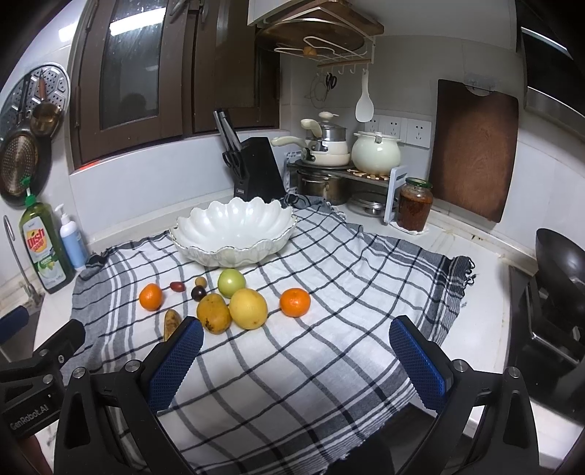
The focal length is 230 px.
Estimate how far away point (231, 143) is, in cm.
57.7
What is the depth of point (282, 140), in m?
0.591
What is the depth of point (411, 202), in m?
0.558
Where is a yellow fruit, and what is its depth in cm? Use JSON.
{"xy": [248, 309], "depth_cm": 28.9}
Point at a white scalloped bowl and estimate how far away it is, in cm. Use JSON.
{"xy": [236, 233], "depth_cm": 55.9}
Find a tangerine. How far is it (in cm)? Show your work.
Location: (295, 300)
Opposite edges: (279, 302), (310, 302)
Apparent span = 310 − 279 = 31 px
Actual span ≈ 4.5 cm
Depth = focal length × actual span / apparent span = 230 × 4.5 / 31 = 33.4 cm
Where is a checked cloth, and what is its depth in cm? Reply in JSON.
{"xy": [285, 396], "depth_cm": 22.7}
